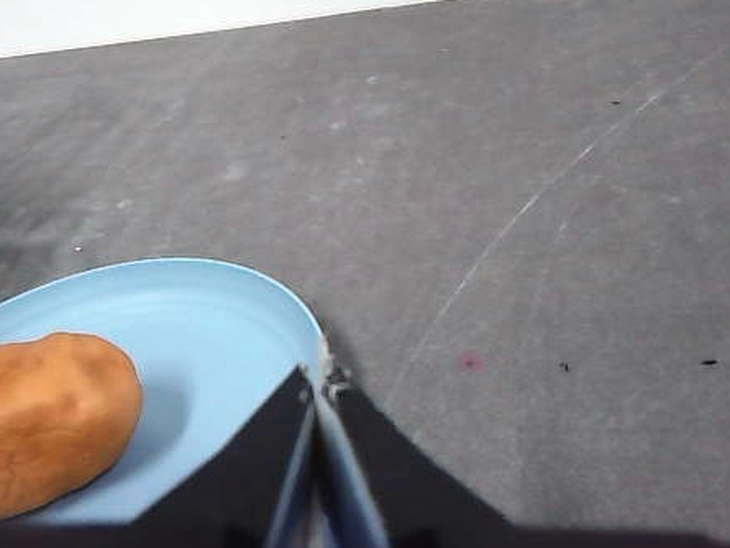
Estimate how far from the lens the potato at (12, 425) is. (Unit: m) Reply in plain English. The potato at (12, 425) sits 0.245 m from the camera.
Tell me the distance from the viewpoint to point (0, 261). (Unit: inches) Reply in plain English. Measured from the camera, point (0, 261) is 17.2 in away.
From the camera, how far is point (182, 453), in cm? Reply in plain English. The camera is separated from point (182, 453) by 28.8 cm.
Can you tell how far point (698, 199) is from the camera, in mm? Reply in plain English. From the lens, point (698, 199) is about 382 mm away.
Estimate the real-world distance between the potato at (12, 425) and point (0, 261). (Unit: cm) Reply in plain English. The vector from the potato at (12, 425) to point (0, 261) has a length of 22.6 cm.
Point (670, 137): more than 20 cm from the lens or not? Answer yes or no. yes
